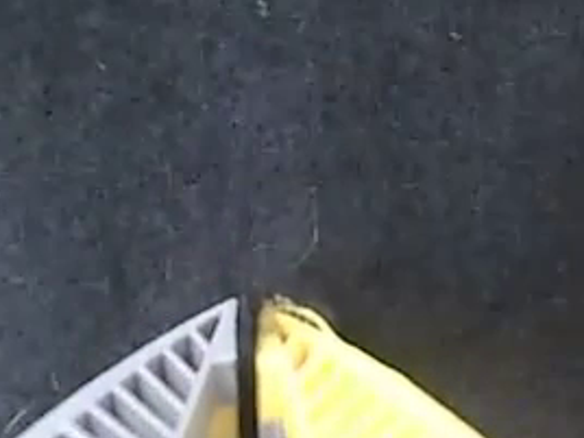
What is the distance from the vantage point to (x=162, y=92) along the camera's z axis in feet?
0.438

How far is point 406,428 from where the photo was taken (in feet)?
0.338

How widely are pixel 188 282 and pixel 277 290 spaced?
12mm

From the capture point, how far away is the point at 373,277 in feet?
0.433

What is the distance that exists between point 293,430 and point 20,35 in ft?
0.217

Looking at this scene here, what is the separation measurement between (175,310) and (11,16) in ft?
0.151

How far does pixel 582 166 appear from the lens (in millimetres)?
131

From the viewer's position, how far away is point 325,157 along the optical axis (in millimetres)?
133

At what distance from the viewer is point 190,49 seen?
134mm

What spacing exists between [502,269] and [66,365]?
0.195 ft

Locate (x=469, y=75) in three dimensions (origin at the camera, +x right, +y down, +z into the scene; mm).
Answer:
(24, -19, 132)

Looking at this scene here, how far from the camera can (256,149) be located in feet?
0.436

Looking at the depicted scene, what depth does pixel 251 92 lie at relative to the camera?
13.3cm

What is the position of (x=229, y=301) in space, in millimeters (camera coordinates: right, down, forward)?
(-8, 10, 124)

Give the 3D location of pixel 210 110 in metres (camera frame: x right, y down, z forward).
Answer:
(-0.011, -0.015, 0.133)

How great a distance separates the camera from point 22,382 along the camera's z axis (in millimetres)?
134

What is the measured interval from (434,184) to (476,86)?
14 millimetres
